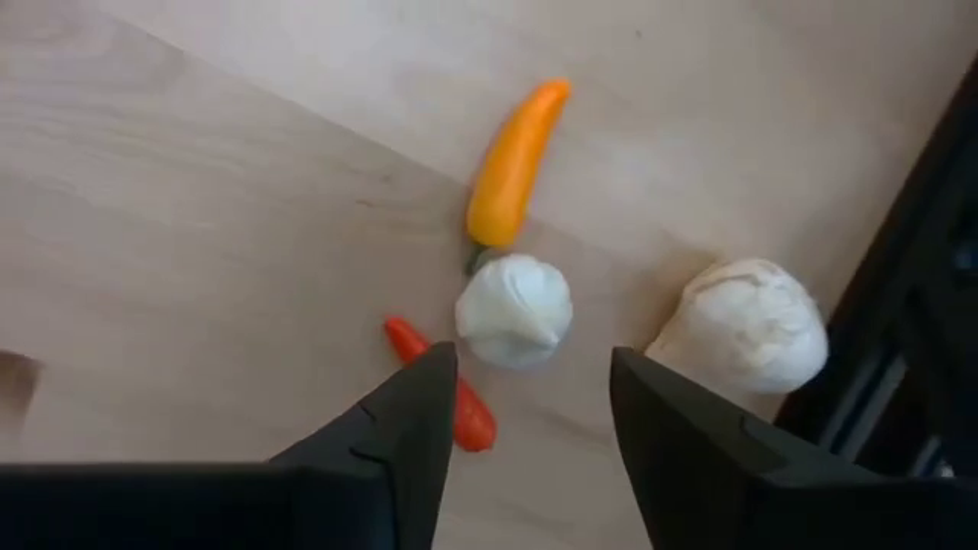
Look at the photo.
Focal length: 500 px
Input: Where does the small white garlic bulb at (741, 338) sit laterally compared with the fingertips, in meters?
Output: Measured left/right from the fingertips, the small white garlic bulb at (741, 338) sits 0.064 metres right.
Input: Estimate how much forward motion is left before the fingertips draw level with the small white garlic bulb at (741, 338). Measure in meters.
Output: Measured along the approach axis, the fingertips are short of the small white garlic bulb at (741, 338) by 0.037 metres.
